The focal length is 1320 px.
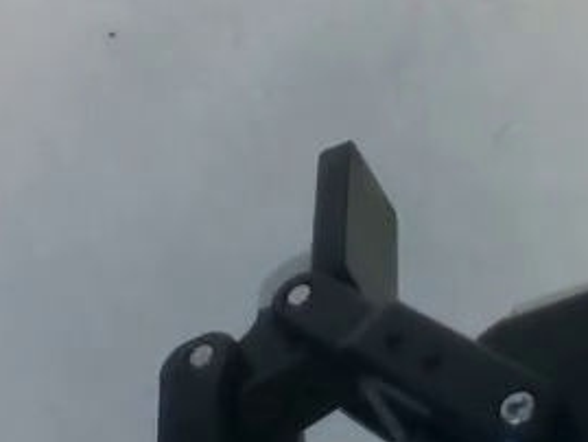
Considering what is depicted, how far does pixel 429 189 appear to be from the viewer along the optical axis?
18.60 inches

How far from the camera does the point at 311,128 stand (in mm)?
467

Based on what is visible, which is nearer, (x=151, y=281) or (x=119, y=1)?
(x=119, y=1)

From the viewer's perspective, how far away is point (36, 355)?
55.1cm

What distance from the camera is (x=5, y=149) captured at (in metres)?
0.496

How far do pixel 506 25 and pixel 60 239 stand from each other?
0.192 metres

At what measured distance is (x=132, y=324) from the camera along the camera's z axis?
21.00 inches

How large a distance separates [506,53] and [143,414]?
0.744 feet

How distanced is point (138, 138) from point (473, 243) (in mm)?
126

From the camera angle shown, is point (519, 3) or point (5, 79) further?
point (5, 79)

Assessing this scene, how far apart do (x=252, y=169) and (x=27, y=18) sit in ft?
0.299

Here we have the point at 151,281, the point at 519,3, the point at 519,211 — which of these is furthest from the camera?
the point at 151,281

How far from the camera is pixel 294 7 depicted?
443 millimetres

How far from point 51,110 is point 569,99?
18.2cm

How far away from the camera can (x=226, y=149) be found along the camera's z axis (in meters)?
0.479

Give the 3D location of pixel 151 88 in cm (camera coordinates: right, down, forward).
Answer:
(-4.9, -4.6, 47.0)

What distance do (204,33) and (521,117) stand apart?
111 millimetres

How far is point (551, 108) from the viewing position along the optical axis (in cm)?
44.5

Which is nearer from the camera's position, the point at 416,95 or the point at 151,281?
the point at 416,95

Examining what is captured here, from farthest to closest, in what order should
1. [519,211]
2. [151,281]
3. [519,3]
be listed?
[151,281] > [519,211] > [519,3]

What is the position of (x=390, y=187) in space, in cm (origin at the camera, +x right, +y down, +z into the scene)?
(3.4, -1.2, 47.5)

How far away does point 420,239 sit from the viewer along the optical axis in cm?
48.6

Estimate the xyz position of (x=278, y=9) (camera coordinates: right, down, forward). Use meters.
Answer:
(-0.005, -0.070, 0.444)
